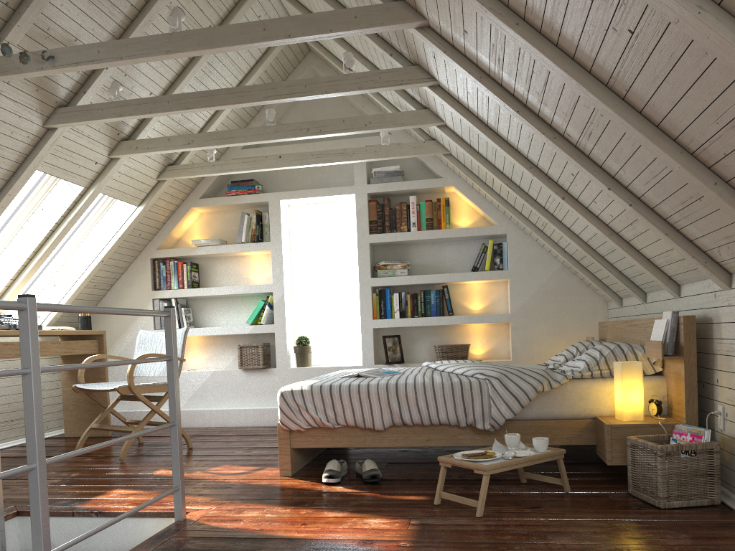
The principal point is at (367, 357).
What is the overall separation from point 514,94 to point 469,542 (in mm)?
1655

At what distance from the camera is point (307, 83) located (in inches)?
123

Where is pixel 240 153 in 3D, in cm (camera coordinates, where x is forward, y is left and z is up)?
(500, 100, 161)

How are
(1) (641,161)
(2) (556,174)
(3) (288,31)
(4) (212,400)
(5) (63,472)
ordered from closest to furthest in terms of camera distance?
1. (1) (641,161)
2. (3) (288,31)
3. (2) (556,174)
4. (5) (63,472)
5. (4) (212,400)

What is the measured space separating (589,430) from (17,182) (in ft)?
10.8

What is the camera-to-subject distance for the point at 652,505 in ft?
7.78

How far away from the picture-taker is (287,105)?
5047 mm

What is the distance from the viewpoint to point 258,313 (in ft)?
16.7

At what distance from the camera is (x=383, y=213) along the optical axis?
4.85m

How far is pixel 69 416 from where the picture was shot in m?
4.82

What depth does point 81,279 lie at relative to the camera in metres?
4.76

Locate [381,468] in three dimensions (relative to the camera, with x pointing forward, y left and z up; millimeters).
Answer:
(3204, -71, -565)

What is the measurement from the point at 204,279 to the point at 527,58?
3.79m

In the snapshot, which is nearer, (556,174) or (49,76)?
(556,174)

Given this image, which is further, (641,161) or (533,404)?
(533,404)

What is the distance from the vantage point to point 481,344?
4.93m

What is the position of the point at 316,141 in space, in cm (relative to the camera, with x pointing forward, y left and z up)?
(509, 41, 174)

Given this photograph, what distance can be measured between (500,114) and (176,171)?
267cm

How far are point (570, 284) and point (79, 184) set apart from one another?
11.1ft

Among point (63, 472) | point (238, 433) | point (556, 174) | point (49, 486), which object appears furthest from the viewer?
point (238, 433)

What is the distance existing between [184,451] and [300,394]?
130cm

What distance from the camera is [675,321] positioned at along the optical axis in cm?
260

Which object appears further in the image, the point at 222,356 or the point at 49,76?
the point at 222,356
